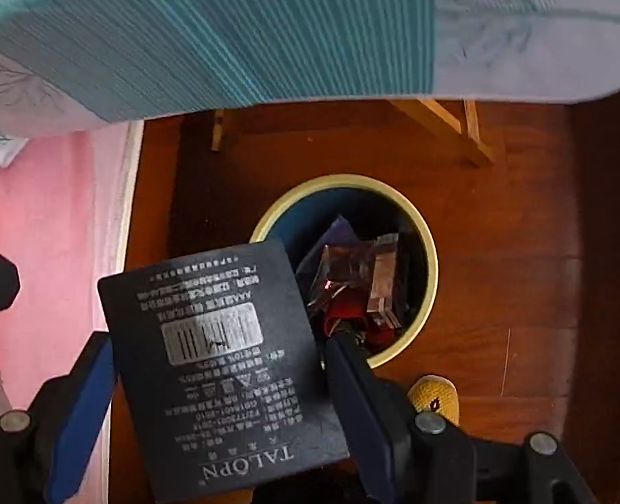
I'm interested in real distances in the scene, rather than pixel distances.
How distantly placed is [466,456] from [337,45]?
0.171m

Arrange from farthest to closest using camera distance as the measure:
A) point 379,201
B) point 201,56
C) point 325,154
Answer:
1. point 325,154
2. point 379,201
3. point 201,56

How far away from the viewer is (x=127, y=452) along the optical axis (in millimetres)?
556

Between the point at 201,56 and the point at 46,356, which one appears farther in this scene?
the point at 46,356

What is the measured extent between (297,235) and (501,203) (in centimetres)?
39.7

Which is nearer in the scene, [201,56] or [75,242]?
[201,56]

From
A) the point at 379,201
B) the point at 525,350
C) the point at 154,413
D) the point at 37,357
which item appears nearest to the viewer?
the point at 154,413

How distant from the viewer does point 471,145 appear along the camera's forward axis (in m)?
0.620

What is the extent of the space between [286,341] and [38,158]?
0.400 m

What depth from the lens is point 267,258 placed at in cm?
12.4

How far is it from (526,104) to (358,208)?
459 millimetres

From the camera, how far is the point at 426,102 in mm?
498

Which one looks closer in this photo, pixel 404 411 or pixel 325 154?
pixel 404 411

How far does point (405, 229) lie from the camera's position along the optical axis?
0.552 metres

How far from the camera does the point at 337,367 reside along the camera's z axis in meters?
0.112

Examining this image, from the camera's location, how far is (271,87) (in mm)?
221

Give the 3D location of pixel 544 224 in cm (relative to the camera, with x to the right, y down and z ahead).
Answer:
(44.3, -4.4, 68.5)

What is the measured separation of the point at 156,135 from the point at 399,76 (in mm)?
524

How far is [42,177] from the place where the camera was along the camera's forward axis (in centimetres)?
37.6

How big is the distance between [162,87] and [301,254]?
423 mm

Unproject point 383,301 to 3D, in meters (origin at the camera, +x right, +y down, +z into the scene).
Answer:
(0.104, 0.069, 0.576)

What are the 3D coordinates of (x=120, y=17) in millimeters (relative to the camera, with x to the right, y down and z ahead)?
(-81, -106, 151)

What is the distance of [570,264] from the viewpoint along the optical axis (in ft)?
2.181
